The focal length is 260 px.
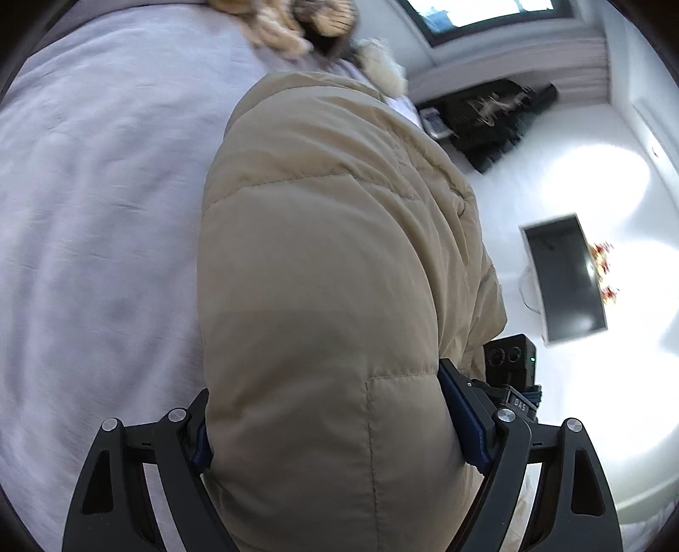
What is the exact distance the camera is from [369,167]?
10.2cm

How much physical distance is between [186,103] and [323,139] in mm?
206

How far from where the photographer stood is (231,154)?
0.320 ft

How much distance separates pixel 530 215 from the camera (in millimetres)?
1468

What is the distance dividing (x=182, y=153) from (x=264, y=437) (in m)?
0.230

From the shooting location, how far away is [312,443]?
0.227 ft

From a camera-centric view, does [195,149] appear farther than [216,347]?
Yes

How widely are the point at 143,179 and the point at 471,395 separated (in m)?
0.249

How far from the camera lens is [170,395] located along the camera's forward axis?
0.466ft

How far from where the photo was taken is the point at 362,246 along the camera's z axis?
87mm

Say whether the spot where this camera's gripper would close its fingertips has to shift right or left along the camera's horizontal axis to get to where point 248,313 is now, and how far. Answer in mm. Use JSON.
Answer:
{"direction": "left", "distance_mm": 29}

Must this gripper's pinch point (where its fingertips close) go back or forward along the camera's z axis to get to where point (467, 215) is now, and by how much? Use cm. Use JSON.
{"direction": "forward", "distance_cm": 3.2}

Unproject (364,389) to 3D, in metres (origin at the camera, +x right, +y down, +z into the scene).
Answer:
(0.006, 0.029, 0.076)

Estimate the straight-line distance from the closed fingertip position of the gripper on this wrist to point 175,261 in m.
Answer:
0.141

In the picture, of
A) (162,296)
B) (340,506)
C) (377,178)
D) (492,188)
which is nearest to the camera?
(340,506)

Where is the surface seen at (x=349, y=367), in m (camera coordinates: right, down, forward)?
(0.002, 0.022, 0.076)

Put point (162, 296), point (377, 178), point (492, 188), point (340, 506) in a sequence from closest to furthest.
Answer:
point (340, 506), point (377, 178), point (162, 296), point (492, 188)

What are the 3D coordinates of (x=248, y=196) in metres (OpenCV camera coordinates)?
(-0.035, -0.035, 0.088)

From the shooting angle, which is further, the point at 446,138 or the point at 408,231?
the point at 446,138

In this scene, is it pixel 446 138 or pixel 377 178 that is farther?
pixel 446 138

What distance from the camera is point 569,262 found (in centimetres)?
127.7

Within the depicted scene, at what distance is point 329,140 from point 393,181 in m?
0.033

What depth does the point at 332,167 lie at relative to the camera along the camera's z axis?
0.314ft

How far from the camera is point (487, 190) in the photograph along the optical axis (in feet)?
5.480

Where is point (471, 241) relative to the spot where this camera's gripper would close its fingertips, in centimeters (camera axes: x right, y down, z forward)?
(8.7, -6.9, 3.3)

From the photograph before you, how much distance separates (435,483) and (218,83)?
0.378 m

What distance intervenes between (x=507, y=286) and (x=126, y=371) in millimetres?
1884
